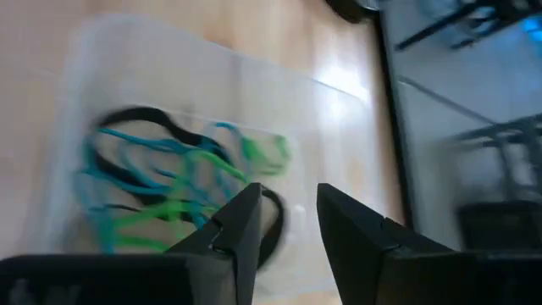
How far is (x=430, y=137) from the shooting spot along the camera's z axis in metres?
2.281

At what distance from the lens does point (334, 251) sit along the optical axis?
0.089 meters

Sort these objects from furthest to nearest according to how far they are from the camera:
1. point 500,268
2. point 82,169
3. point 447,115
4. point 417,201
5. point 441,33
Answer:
point 441,33 > point 447,115 > point 417,201 > point 82,169 > point 500,268

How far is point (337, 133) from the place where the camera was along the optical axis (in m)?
0.316

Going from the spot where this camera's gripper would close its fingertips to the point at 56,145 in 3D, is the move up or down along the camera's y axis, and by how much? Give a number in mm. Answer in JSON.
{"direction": "up", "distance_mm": 22}

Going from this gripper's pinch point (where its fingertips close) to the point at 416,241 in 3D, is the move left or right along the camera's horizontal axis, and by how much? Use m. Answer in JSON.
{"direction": "right", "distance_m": 0.024}

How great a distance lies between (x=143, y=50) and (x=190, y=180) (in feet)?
0.353

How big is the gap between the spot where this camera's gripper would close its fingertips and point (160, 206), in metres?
0.092

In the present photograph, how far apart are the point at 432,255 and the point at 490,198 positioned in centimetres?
326.2

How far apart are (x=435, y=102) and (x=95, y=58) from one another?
9.334ft

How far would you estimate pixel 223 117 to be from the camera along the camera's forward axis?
23.5 cm

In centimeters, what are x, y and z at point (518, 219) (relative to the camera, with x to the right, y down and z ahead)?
(173.0, 47.6, 189.6)

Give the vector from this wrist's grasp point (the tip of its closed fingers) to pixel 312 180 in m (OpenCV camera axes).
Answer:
(0.033, 0.011, 0.168)

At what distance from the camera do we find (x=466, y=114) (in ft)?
9.233

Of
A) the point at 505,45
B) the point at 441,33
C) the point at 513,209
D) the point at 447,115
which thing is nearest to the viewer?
the point at 513,209

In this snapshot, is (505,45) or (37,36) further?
(505,45)

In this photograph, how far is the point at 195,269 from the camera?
3.4 centimetres

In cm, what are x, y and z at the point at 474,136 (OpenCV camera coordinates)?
(195.8, -13.8, 260.7)

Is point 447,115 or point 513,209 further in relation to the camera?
point 447,115

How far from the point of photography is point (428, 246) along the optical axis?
62mm

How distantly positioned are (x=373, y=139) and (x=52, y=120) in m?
0.326

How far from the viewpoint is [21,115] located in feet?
0.520

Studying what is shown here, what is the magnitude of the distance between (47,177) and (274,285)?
0.582ft

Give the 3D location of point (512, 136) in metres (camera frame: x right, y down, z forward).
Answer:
(2.155, -0.128, 2.418)

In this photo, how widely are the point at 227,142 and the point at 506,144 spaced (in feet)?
10.206

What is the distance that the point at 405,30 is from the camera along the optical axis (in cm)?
233.5
